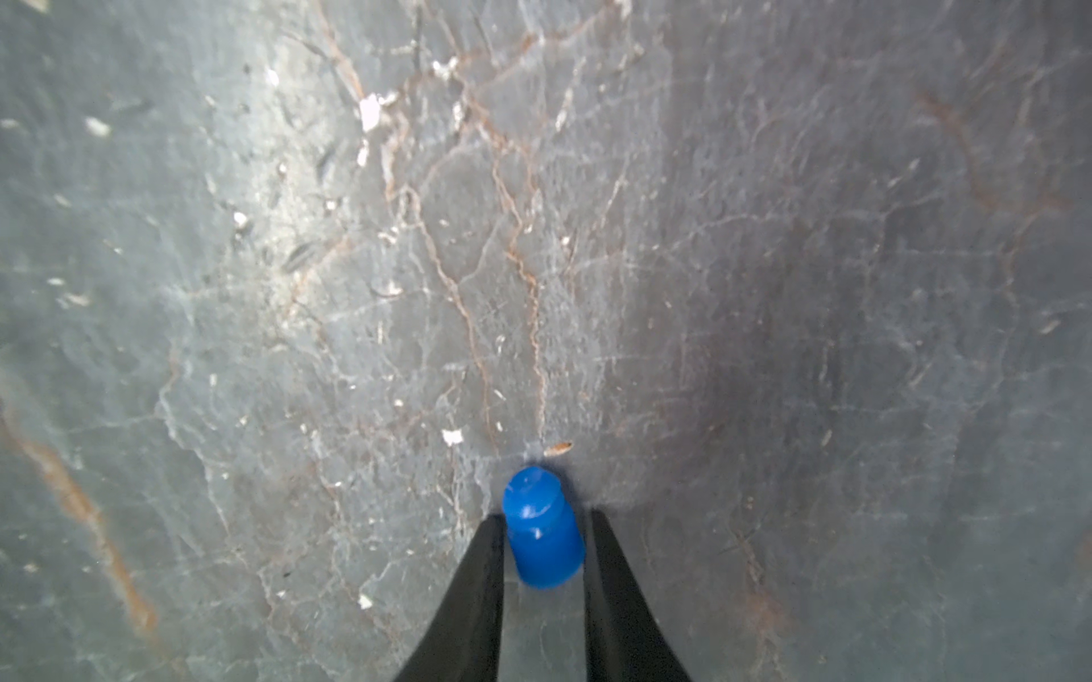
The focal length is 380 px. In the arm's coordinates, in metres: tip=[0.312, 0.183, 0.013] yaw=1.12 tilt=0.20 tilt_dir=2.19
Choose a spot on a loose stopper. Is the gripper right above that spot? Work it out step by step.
Loose stopper: at (542, 540)
Spot straight below the gripper: (539, 548)
Error right in the picture ≈ 0.000 m
Error up in the picture ≈ 0.008 m
Picture right, in the arm's axes = (cos(yaw), sin(yaw)) = (cos(1.12), sin(1.12)) = (0.436, 0.900)
Picture up, in the arm's axes = (-sin(yaw), cos(yaw)) = (-0.900, 0.436)
Move = error right · picture right + error up · picture up = 0.000 · (0.436, 0.900) + 0.008 · (-0.900, 0.436) = (-0.007, 0.003) m
New position = tip + move = (0.312, 0.183) + (-0.007, 0.003) = (0.305, 0.186) m
Length of the move = √((-0.007)² + 0.003²) = 0.008 m
Lined up (within 0.02 m)? 0.008 < 0.02, so yes
